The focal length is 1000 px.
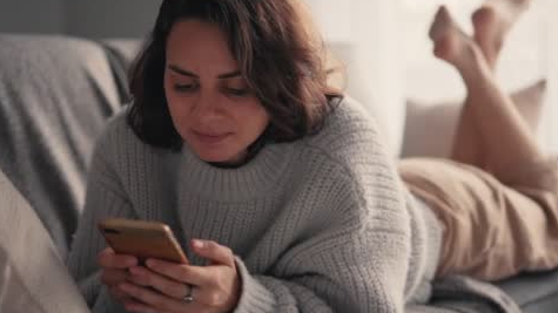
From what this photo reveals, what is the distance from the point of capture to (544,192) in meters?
2.11

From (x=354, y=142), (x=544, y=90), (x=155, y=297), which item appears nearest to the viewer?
(x=155, y=297)

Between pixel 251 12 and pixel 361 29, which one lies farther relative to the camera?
pixel 361 29

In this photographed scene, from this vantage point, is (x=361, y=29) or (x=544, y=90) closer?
(x=544, y=90)

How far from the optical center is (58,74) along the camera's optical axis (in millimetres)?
1816

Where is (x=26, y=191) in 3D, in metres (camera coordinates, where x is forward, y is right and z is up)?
(1.66, -0.42, -0.06)

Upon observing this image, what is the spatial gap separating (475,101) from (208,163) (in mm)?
980

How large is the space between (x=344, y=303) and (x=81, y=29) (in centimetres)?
305

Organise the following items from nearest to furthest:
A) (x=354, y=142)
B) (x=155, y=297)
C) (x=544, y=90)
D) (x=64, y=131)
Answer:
(x=155, y=297) < (x=354, y=142) < (x=64, y=131) < (x=544, y=90)

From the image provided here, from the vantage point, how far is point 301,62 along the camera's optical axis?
1.30 m

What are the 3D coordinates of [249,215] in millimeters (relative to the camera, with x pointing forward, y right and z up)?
(1387, -41, -81)

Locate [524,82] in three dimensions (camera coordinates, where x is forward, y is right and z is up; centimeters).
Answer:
(339, 83, 25)

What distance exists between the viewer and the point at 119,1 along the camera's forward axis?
4086mm

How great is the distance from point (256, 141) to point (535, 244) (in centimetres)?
76

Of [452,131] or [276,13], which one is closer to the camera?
[276,13]

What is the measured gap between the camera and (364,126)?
1.42 meters

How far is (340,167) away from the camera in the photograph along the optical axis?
4.42 ft

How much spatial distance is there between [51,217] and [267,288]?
1.79ft

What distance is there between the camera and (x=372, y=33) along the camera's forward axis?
3653 millimetres

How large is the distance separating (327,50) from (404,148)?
1.18 meters

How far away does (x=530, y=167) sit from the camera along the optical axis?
7.06 feet

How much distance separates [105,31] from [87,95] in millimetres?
2333

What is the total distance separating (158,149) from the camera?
1471 millimetres
